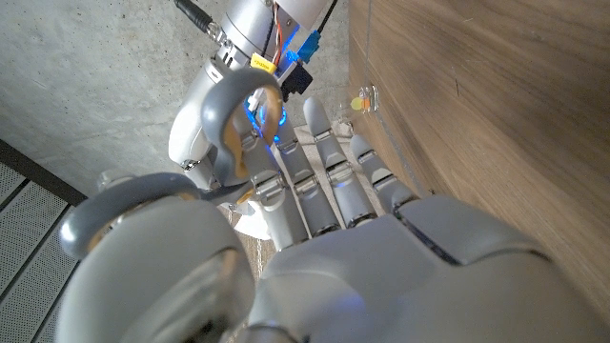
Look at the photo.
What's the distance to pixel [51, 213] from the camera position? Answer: 109.1 centimetres
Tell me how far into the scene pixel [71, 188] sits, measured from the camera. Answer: 118.7 centimetres
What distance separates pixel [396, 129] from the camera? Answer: 47.7 centimetres
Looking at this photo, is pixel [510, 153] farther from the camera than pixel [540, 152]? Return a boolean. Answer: true
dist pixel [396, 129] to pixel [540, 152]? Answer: 30.3 centimetres
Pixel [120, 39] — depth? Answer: 72.7 centimetres
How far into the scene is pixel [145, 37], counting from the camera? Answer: 72.8 centimetres
